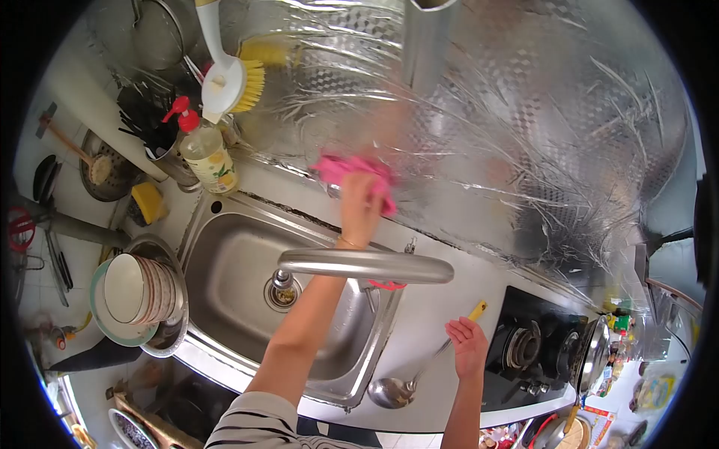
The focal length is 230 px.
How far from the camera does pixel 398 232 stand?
538 mm

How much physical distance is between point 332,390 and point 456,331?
1.034 ft

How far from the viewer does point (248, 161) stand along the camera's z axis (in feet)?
1.587

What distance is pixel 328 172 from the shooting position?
0.389 m

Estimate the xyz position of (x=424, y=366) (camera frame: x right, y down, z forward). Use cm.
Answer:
(15.8, 33.1, 48.4)

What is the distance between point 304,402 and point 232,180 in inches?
20.55

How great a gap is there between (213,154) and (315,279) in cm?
29.2

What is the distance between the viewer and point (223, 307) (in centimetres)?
54.2

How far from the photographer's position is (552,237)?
0.324m

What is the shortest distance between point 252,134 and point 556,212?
0.573 m

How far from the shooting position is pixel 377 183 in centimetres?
36.6

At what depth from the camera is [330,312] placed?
1.217ft

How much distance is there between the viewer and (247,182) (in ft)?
1.621

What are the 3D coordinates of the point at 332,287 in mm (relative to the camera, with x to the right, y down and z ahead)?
(-46, 92, 376)

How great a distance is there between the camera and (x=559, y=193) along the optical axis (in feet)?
0.719

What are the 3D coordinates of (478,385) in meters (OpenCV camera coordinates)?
(0.241, 0.312, 0.347)
